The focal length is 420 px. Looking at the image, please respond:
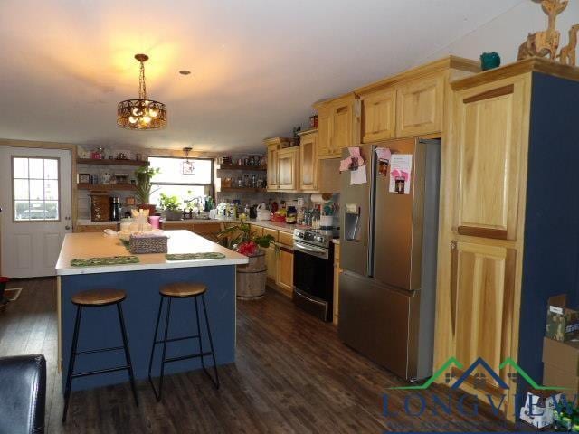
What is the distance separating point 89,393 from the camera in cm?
273

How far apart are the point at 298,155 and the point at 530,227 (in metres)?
3.48

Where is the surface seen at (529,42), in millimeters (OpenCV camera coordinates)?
(1419, -1029, 2455)

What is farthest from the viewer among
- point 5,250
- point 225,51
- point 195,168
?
point 195,168

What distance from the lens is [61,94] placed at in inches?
169

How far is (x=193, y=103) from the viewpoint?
15.7 feet

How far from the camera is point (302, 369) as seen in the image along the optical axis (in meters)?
3.13

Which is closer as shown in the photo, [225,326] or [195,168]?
[225,326]

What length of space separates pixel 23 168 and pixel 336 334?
4790 millimetres

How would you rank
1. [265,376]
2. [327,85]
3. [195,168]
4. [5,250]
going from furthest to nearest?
[195,168] > [5,250] > [327,85] > [265,376]

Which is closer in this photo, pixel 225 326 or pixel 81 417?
pixel 81 417

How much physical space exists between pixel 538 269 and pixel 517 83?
1.10 metres

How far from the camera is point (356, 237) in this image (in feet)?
11.4

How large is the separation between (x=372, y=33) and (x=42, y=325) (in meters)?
4.00

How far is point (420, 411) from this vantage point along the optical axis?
8.46 feet

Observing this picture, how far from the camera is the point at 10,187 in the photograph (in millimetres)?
5602

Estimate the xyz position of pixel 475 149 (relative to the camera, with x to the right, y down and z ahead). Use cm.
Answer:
(118, -43, 264)

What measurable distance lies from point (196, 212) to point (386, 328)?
433cm

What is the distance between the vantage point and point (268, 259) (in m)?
5.70

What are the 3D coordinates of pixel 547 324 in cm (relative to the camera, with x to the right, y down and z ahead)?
(157, 65, 253)

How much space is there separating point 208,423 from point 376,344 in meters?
1.43

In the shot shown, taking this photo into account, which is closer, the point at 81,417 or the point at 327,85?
the point at 81,417

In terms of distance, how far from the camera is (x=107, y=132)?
18.4 ft
